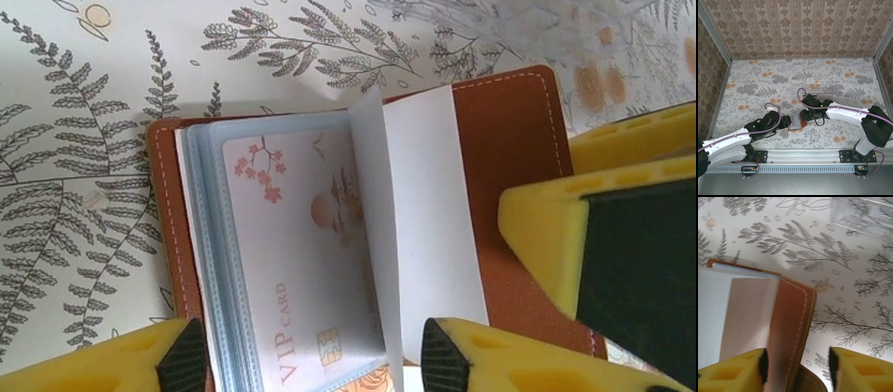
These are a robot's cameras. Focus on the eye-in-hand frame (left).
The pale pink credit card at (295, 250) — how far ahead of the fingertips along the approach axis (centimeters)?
5.4 cm.
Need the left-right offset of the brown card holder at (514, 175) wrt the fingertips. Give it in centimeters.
7.1 cm to the right.
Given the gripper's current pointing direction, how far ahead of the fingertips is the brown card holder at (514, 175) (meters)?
0.079 m.
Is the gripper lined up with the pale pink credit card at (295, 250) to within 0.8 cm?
No.
